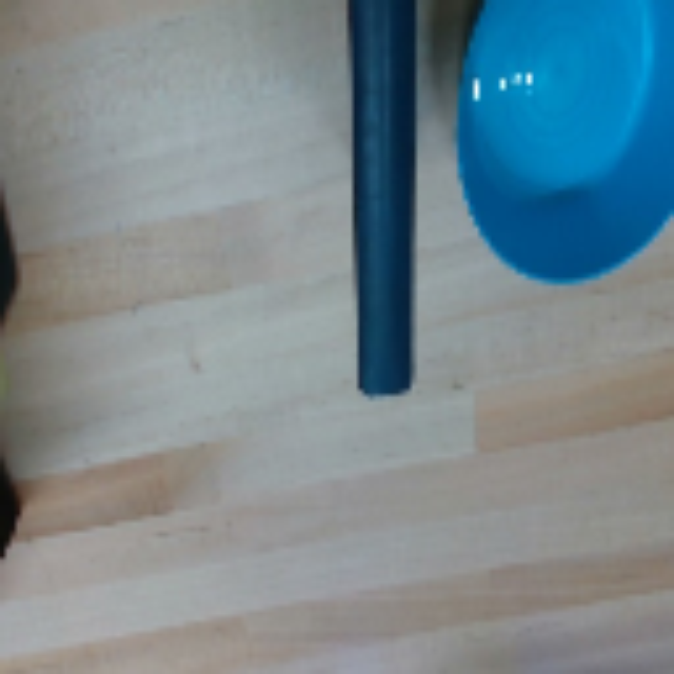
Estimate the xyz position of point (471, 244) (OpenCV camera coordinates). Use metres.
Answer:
(0.072, -0.037, 0.354)

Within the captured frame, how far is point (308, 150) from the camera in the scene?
0.328m

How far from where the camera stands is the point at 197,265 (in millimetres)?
349

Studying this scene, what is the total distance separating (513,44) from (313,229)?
121 mm

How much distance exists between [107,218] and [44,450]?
12.5cm

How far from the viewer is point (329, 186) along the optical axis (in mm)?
335

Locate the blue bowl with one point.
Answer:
(566, 144)

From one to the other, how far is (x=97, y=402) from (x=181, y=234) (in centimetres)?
9.8

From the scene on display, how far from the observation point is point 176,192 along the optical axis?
332 mm

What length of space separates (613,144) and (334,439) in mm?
198

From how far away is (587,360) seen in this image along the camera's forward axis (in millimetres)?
382

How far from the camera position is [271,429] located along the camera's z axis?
391 mm

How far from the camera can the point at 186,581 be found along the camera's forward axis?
43.5cm

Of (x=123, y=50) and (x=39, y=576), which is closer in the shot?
(x=123, y=50)

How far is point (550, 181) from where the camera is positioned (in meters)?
0.348

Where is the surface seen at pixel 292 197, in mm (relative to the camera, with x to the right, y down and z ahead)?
(-24, -54, 337)
